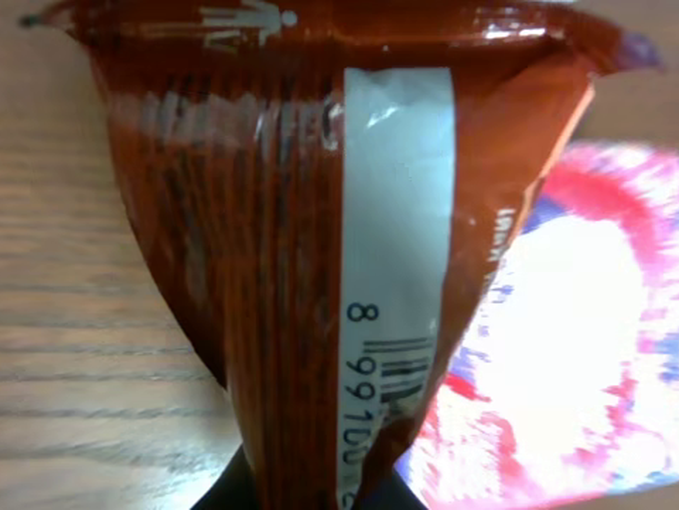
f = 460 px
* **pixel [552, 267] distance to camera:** 6.1 in
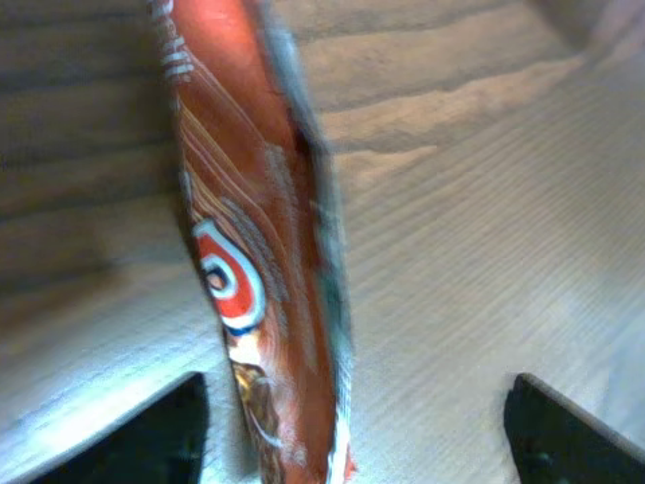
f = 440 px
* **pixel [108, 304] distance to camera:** 4.8 in
